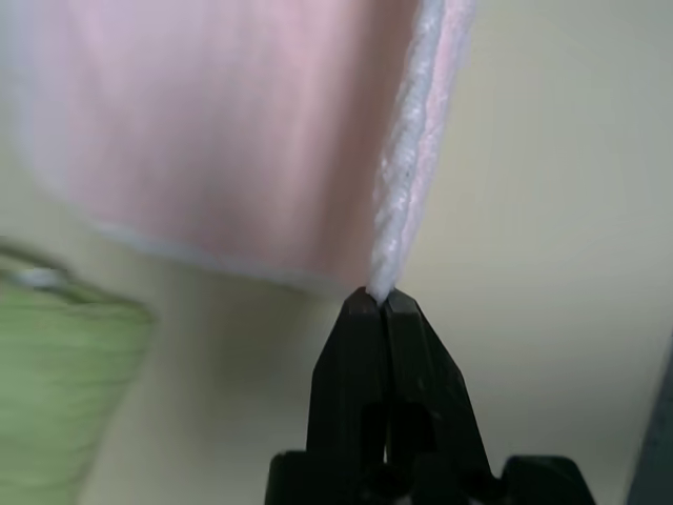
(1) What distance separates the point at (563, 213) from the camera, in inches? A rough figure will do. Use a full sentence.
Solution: From where the picture was taken, the point at (563, 213) is about 8 in away.
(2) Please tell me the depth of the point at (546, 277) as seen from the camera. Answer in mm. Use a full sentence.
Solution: From the viewpoint of this photo, the point at (546, 277) is 196 mm away.
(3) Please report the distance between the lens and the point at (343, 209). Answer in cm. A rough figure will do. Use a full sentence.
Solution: Along the camera's viewing axis, the point at (343, 209) is 19 cm out.
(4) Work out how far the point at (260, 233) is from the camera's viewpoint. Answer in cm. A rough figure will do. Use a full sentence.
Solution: The camera is separated from the point at (260, 233) by 19 cm.
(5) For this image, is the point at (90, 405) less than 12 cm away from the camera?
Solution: no
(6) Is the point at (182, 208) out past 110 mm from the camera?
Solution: yes
